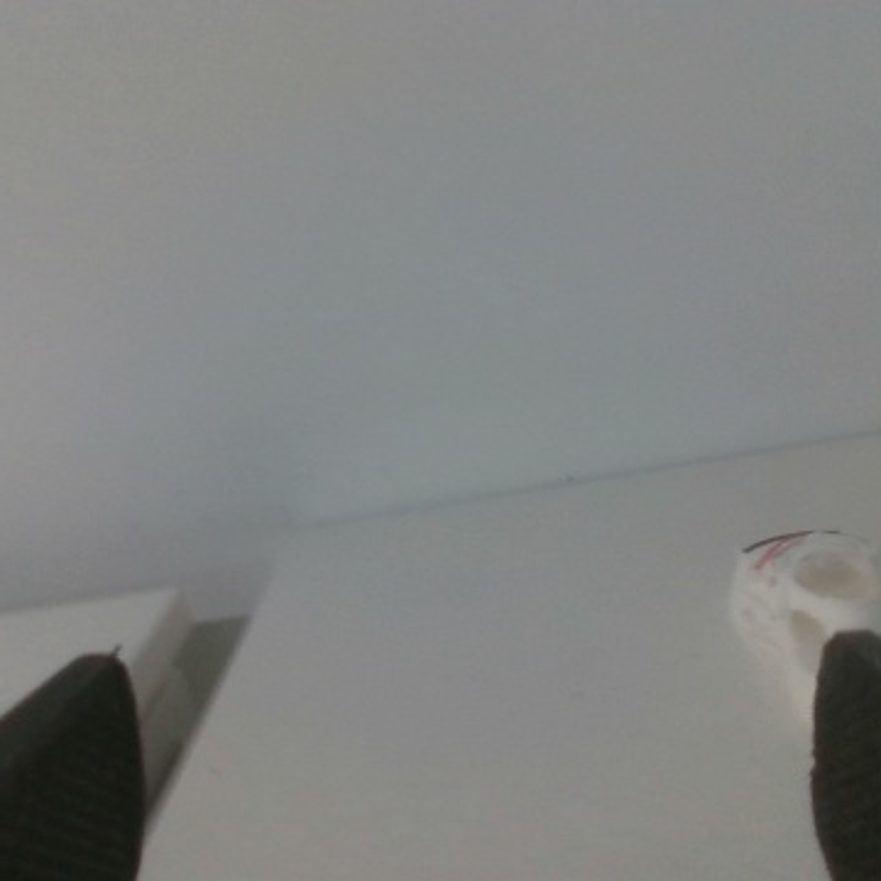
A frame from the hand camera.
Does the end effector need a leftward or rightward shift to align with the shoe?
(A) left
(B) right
B

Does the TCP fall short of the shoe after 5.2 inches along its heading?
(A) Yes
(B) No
A

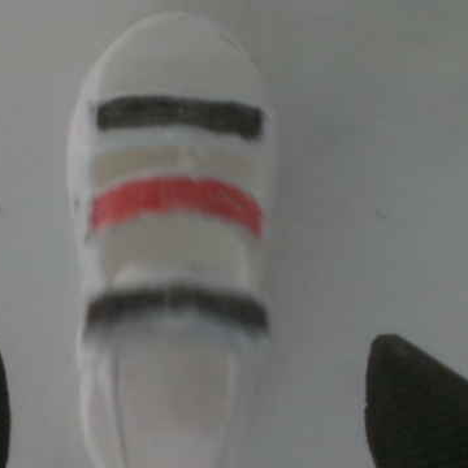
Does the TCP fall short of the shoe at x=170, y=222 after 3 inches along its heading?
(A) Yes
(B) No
B

